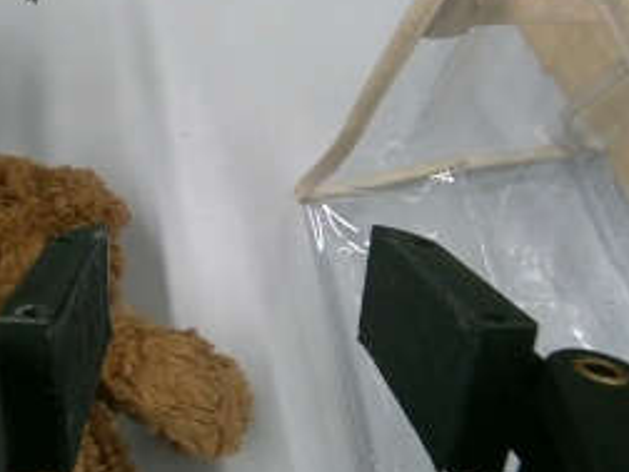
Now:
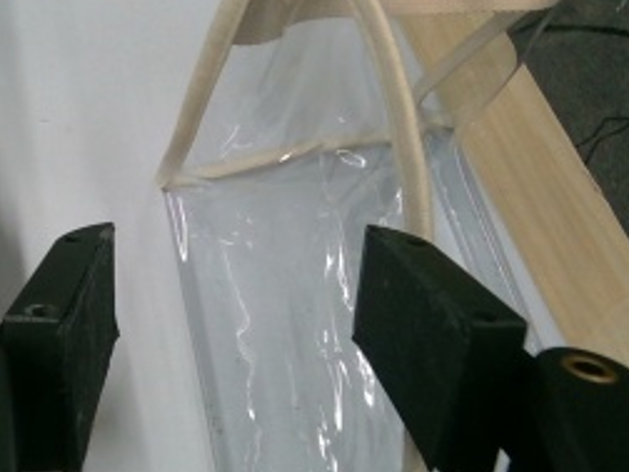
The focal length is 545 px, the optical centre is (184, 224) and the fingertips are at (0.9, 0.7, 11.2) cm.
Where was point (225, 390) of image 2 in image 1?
[371, 401]
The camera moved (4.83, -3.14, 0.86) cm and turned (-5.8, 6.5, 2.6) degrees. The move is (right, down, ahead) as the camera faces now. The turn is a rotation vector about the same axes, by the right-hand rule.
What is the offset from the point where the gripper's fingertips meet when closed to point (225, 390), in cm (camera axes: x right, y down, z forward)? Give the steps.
In image 1: (371, 401)
Lens distortion: small
Without the rotation = (371, 401) rotated by (5.8, -6.5, -2.6) degrees = (306, 330)
Parallax in x = 306 - 225 = 81 px
Pixels from centre = 306 - 184 = 122 px
Depth = (focal length · move right - pixels from centre · move ahead) / parallax = (545 · 4.83 - 122 · 0.86) / 81 = (2632.35 - 104.92) / 81 = 2527.43 / 81 = 31.2 cm
Right of the camera = (x - centre x) · depth / focal length = (225 - 184) · 31.2 / 545 = 2.3 cm
Down from the camera = (y - centre y) · depth / focal length = (390 - 224) · 31.2 / 545 = 9.5 cm
Offset = (right, down, depth) - fingertips = (2.3, 9.5, 31.2) - (0.9, 0.7, 11.2) = (1.4, 8.8, 20.0) cm
If I closed now, would that point be between the fingertips? no
